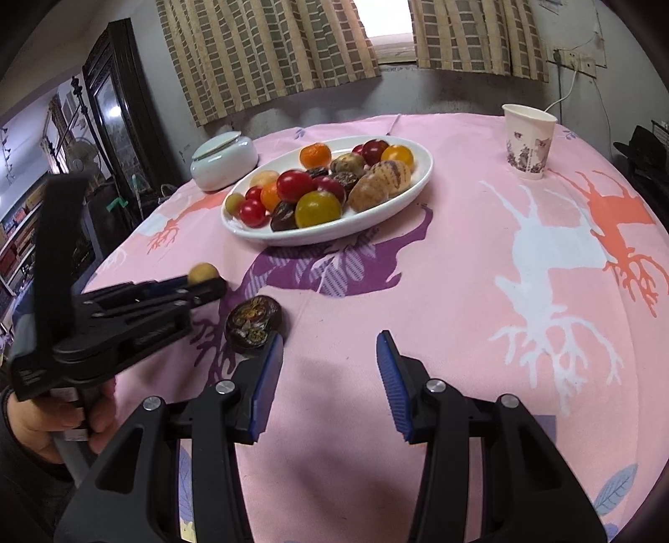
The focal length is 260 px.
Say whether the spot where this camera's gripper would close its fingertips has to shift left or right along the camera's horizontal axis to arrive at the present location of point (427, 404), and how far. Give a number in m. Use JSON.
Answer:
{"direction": "right", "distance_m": 0.030}

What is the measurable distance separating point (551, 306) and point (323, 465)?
17.4cm

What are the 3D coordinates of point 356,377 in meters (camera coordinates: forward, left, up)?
(0.141, -0.015, -0.061)

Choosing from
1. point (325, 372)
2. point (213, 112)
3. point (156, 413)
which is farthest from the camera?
point (213, 112)

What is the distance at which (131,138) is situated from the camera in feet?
3.283

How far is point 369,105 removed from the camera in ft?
2.812

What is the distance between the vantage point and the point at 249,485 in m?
0.103

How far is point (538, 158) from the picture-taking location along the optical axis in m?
0.205

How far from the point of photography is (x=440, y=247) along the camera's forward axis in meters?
0.194

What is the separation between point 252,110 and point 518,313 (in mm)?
1270

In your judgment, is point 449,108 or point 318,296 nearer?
point 318,296

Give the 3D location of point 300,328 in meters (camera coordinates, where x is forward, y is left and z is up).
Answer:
(0.175, 0.021, -0.039)

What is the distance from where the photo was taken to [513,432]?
0.162 feet

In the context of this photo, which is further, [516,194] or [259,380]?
[516,194]

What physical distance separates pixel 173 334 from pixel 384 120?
520mm

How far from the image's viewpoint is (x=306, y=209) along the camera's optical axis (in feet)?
0.668

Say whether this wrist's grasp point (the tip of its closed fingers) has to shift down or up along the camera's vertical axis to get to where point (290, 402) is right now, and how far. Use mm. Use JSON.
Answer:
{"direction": "down", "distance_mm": 40}

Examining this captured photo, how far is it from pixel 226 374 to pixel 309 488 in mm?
96

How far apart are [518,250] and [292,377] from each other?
195mm

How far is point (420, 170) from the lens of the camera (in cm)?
25.4

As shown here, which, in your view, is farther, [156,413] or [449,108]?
[449,108]

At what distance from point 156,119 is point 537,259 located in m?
1.796

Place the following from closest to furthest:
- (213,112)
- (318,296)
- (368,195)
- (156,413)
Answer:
(156,413) → (318,296) → (368,195) → (213,112)

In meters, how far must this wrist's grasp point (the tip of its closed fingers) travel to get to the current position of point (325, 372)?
0.031

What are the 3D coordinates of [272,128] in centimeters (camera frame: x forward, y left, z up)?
(104.5, 27.4, 67.2)

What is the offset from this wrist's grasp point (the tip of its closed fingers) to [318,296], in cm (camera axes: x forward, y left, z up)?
(6.2, 1.0, 1.9)

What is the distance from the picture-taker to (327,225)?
0.632 feet
